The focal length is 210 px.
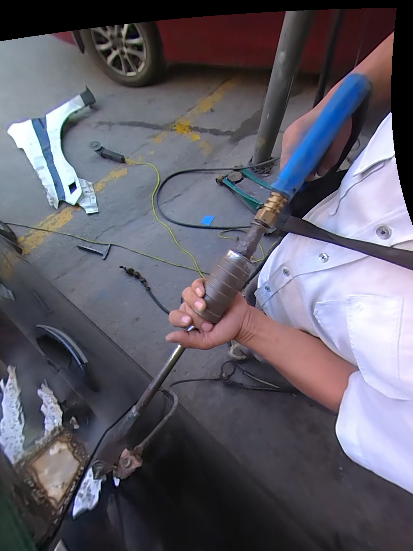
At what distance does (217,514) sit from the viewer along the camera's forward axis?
62.0cm

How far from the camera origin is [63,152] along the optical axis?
162.0 cm

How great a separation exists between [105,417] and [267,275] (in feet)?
1.437

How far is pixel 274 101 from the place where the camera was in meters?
1.343

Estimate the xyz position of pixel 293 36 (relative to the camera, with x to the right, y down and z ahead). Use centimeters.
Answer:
(45.2, -124.5, 111.5)

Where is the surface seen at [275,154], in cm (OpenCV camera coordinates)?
(53.2, -92.8, 163.9)

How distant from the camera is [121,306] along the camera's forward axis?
4.460 ft

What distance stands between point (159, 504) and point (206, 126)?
7.530 ft

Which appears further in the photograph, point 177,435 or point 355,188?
point 177,435

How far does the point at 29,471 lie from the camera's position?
0.324 metres

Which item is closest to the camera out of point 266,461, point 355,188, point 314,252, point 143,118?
point 355,188

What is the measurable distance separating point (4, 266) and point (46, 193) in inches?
30.13

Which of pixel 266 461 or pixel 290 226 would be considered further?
pixel 266 461

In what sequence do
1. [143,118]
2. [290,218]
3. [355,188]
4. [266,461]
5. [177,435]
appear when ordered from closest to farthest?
[355,188] → [290,218] → [177,435] → [266,461] → [143,118]

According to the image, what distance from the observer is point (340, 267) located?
0.888ft

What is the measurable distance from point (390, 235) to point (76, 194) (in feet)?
6.073

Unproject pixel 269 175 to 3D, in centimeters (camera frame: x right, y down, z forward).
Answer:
(50.2, -79.6, 169.8)

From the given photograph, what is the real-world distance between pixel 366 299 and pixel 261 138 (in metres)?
1.616

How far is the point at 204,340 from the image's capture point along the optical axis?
11.84 inches

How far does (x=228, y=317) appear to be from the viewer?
1.016ft

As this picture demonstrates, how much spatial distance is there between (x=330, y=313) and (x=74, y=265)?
159.0 cm

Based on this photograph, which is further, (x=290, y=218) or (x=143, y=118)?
(x=143, y=118)

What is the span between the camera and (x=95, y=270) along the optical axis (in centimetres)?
144.8
